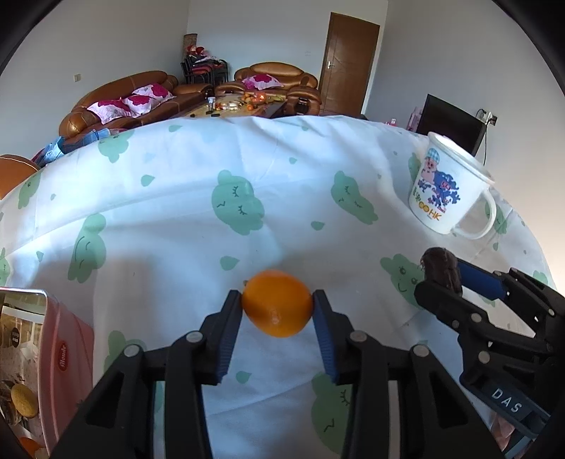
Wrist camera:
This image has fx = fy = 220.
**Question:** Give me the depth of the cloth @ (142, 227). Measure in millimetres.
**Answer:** 156 millimetres

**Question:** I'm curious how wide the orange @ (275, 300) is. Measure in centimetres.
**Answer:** 3.8 centimetres

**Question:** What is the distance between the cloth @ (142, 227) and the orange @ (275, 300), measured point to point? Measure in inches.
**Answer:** 5.1 inches

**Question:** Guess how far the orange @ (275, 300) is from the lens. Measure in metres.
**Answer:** 0.104 metres

